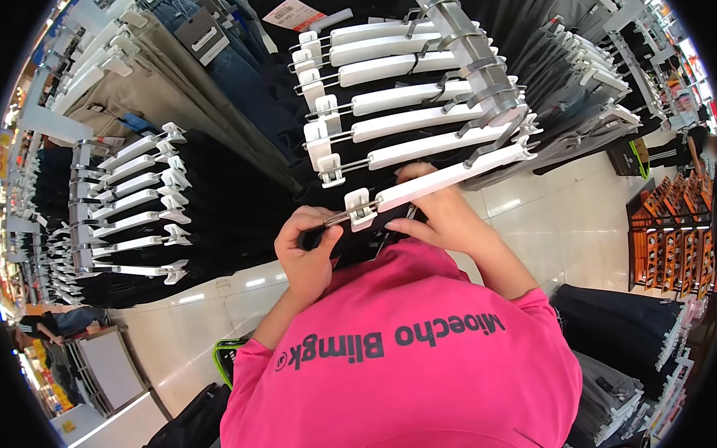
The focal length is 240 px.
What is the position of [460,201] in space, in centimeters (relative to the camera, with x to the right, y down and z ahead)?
(12.4, -2.7, 27.6)

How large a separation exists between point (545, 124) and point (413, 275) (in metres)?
0.570

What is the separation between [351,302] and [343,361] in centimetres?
7.2

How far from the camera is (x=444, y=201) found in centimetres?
26.2

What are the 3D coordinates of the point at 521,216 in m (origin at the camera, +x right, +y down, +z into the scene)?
(1.122, -0.042, 1.400)

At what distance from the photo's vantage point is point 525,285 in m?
0.297

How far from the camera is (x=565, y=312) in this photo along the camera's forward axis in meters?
1.181

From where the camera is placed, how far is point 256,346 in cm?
30.7

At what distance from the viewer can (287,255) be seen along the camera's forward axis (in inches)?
9.92

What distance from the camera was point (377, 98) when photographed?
225 millimetres

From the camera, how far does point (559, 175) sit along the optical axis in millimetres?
1321

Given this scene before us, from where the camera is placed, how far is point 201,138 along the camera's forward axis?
321 mm

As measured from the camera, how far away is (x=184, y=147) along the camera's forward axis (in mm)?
294

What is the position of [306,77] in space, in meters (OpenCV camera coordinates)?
(-0.059, -0.162, 0.229)
